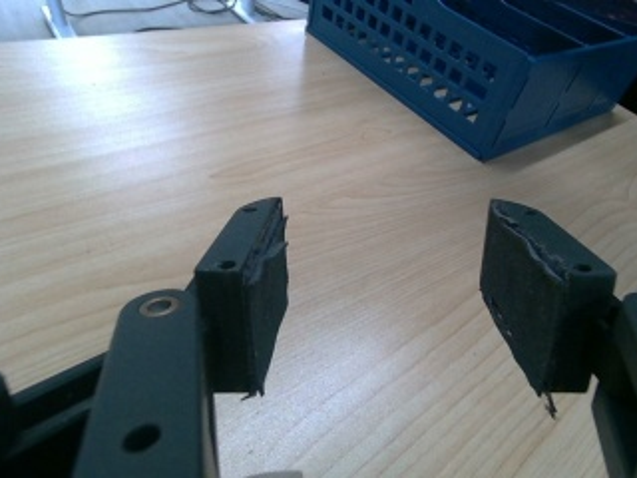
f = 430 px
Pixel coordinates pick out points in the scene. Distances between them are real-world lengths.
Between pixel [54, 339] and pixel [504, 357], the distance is 214 millimetres.
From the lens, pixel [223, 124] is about 326 millimetres away.
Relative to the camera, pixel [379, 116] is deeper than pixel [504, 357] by 150 millimetres.
